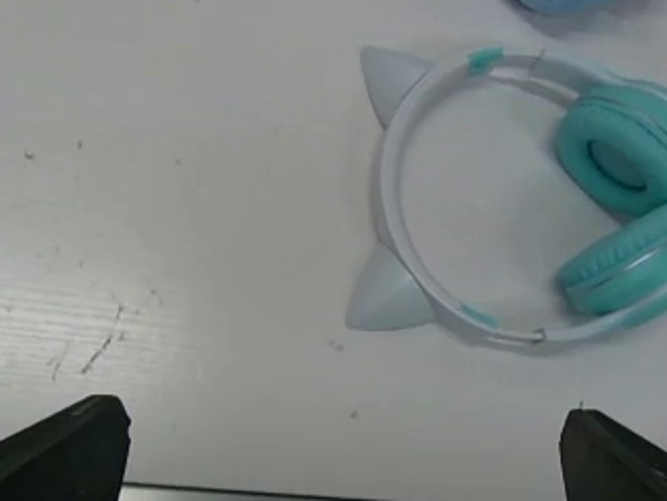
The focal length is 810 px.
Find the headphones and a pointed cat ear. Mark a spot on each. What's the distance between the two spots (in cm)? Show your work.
Headphones: at (629, 135), depth ≈ 45.4 cm
Pointed cat ear: at (393, 74), depth ≈ 48.7 cm
Offset in the image plane ≈ 14.0 cm
Depth offset = 48.7 - 45.4 = 3.3 cm
Distance = √(offset in the image plane² + depth offset²) = √(14.0² + 3.3²) = 14.4 cm
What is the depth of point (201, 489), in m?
0.42
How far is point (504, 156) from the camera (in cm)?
50.3
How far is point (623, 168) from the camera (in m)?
0.48
